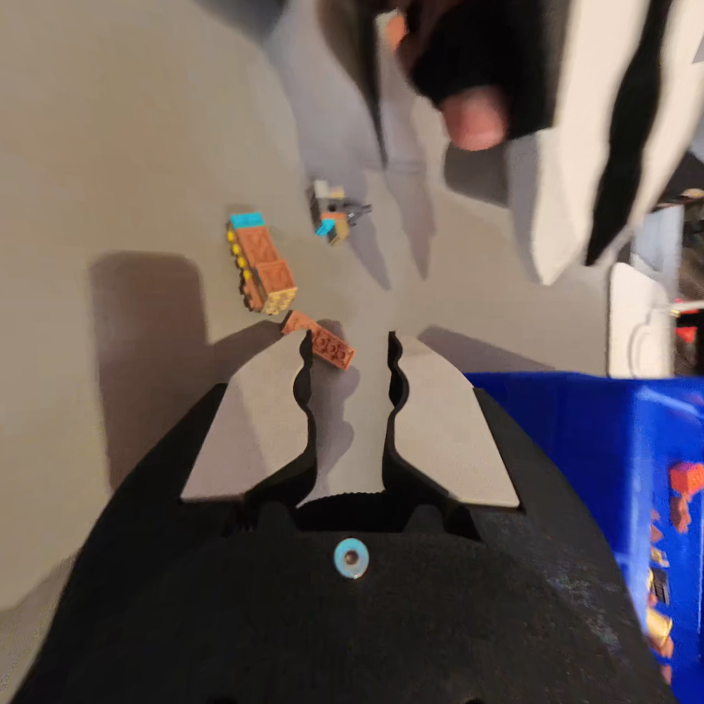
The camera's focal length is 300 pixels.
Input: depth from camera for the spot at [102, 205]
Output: about 0.142 meters
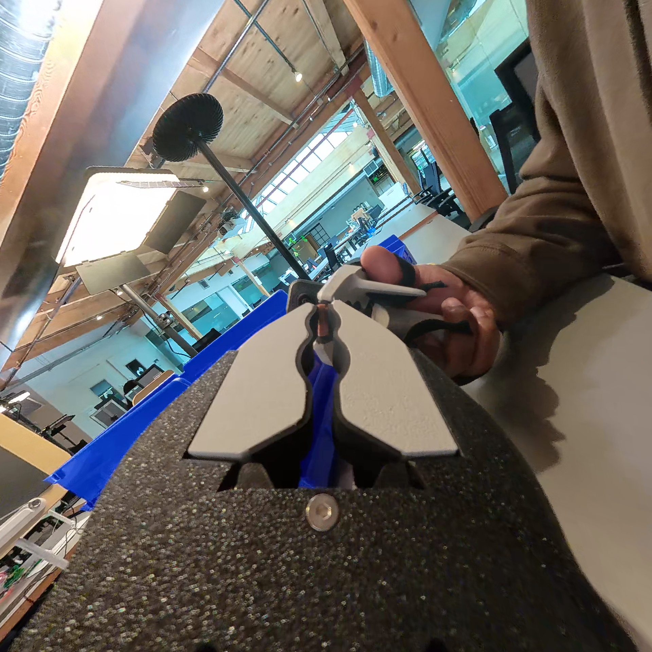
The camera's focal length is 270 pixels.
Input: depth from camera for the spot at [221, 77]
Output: about 3.191 meters
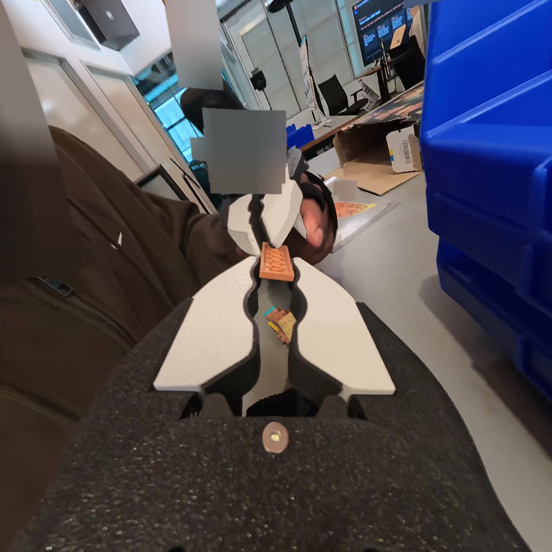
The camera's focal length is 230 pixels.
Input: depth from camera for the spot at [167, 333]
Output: about 0.079 meters
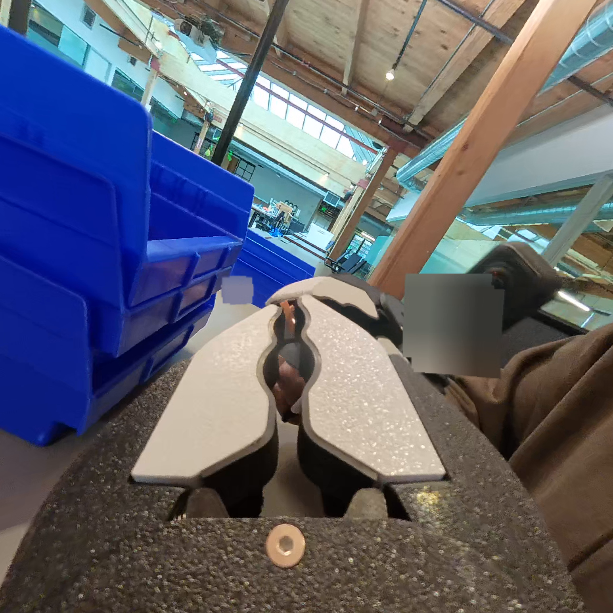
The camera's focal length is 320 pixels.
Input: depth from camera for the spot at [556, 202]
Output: about 3.980 meters
